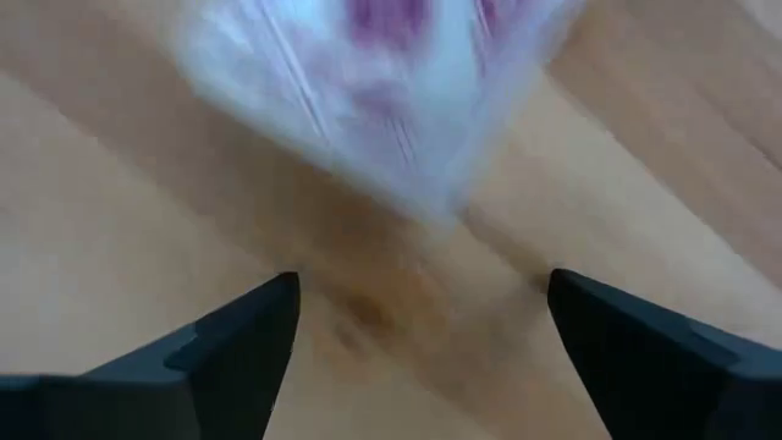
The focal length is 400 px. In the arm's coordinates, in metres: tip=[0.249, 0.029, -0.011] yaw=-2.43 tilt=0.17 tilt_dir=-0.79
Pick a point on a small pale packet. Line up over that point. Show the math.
Small pale packet: pixel (391, 84)
Going straight down, the gripper lands at: (430, 285)
Error right in the picture ≈ -0.010 m
Error up in the picture ≈ 0.054 m
Picture right, in the arm's axes = (cos(yaw), sin(yaw)) = (cos(-2.43), sin(-2.43)) = (-0.757, -0.653)
Picture up, in the arm's axes = (-sin(yaw), cos(yaw)) = (0.653, -0.757)
Move = error right * picture right + error up * picture up = -0.010 * (-0.757, -0.653) + 0.054 * (0.653, -0.757) = (0.043, -0.034) m
Target = tip + move = (0.249, 0.029) + (0.043, -0.034) = (0.292, -0.005) m
Distance to move = sqrt(0.043^2 + (-0.034)^2) = 0.055 m
Lined up already (within 0.02 m)? 0.055 >= 0.02, so no
